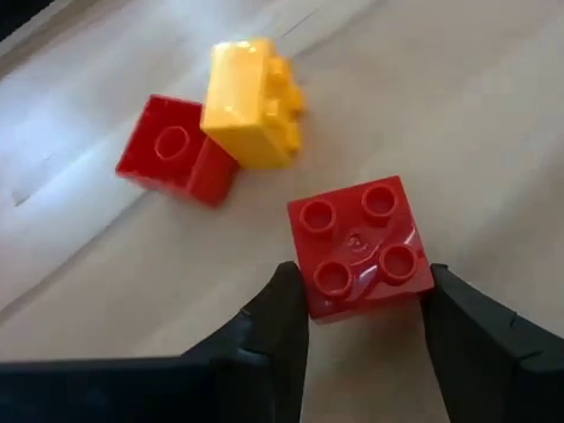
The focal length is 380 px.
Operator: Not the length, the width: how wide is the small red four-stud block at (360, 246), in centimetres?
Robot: 3.1cm
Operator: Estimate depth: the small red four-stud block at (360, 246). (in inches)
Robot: 3.8in
